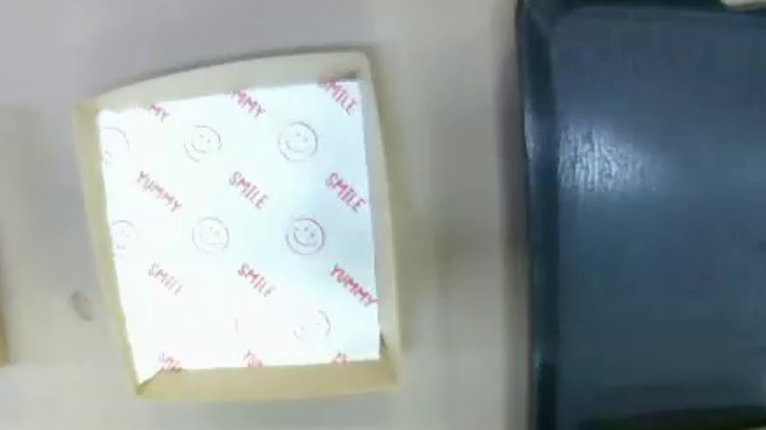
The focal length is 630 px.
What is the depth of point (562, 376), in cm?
29.2
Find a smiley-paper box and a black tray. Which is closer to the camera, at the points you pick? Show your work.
Smiley-paper box: at (238, 191), depth ≈ 28.8 cm
Black tray: at (703, 131), depth ≈ 24.6 cm
Compare the depths: 24.6 < 28.8
Answer: black tray
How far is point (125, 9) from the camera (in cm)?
26.6
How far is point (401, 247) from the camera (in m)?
0.289
